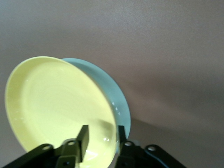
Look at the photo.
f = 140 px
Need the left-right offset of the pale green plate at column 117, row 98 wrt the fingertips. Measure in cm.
Right 1.7 cm
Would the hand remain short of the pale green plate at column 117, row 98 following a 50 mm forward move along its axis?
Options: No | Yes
No
